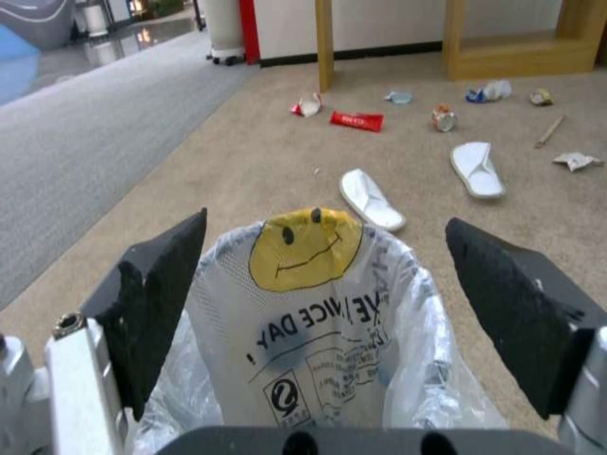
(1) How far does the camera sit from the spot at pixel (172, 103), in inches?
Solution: 74.4 inches
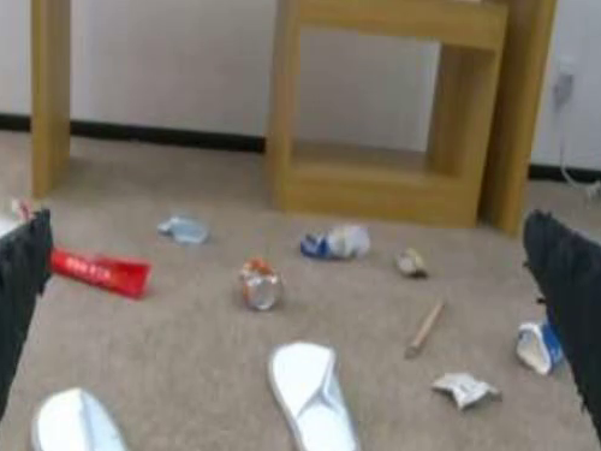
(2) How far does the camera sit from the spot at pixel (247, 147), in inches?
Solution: 85.0 inches
